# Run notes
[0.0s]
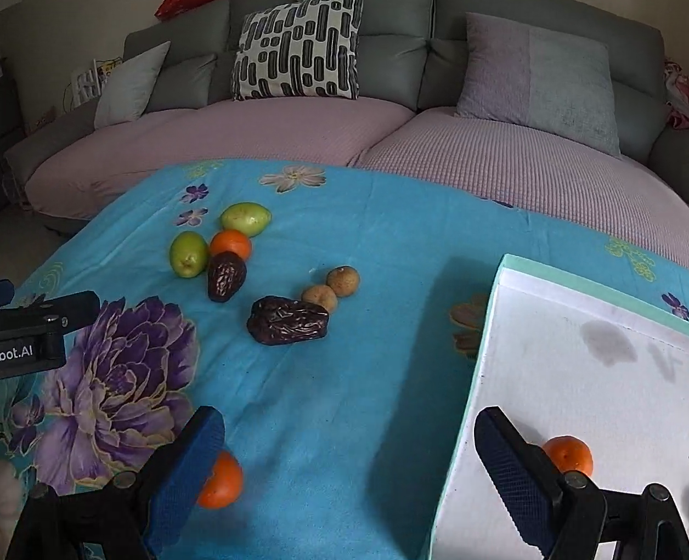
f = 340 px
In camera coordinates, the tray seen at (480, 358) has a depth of 17.8cm.
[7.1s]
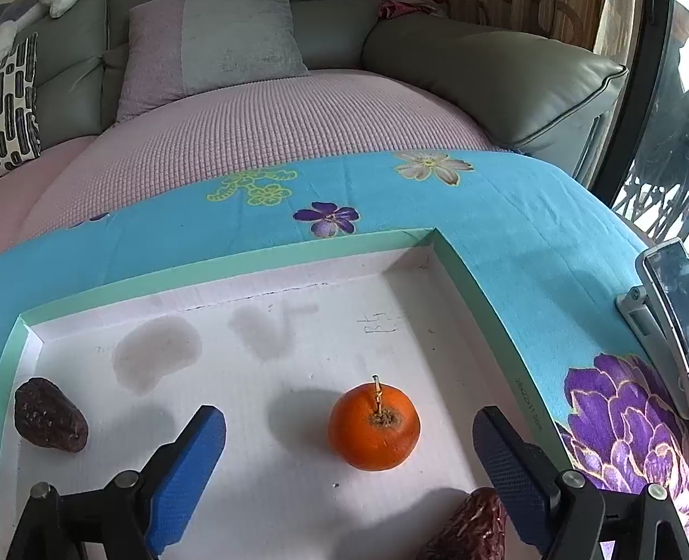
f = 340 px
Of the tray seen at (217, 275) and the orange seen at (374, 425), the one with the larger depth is the tray.
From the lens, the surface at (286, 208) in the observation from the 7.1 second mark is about 26.2cm away.
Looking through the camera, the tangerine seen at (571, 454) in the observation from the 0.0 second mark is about 12.8cm away.
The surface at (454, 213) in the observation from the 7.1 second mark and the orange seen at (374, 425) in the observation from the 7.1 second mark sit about 19.8cm from each other.
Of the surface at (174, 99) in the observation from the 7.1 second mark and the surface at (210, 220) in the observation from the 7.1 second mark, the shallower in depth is the surface at (210, 220) in the observation from the 7.1 second mark.
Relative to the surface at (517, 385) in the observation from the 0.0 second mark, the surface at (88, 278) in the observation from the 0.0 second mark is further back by 10.5cm.
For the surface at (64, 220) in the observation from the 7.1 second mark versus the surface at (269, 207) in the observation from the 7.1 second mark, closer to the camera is the surface at (269, 207) in the observation from the 7.1 second mark.
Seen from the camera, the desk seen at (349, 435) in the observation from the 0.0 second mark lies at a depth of 17.9cm.
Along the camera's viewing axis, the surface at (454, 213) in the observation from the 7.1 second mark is 25.9cm out.
